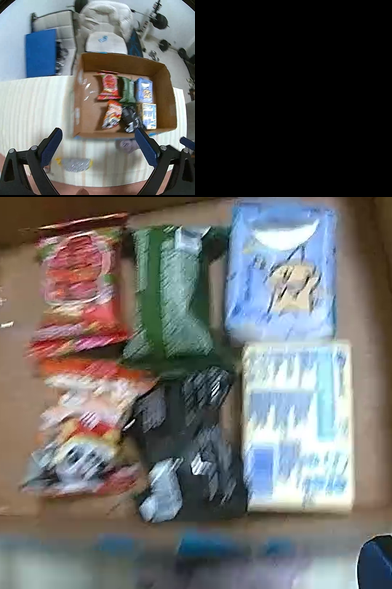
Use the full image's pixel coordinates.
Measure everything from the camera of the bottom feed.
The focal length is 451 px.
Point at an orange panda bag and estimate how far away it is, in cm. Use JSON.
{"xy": [87, 433], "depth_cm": 28.5}
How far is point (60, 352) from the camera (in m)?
0.316
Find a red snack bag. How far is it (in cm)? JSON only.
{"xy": [80, 280], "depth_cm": 31.4}
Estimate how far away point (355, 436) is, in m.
0.276
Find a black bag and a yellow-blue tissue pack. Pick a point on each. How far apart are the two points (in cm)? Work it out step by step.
Black bag: pixel (196, 455), depth ≈ 26.1 cm
Yellow-blue tissue pack: pixel (298, 426), depth ≈ 24.0 cm
Gap in the image plane ≈ 5.8 cm
Depth gap = 26.1 - 24.0 = 2.1 cm
Straight-line distance = √(gap in the image plane² + depth gap²) = √(5.8² + 2.1²) = 6.2 cm
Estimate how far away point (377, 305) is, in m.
0.283
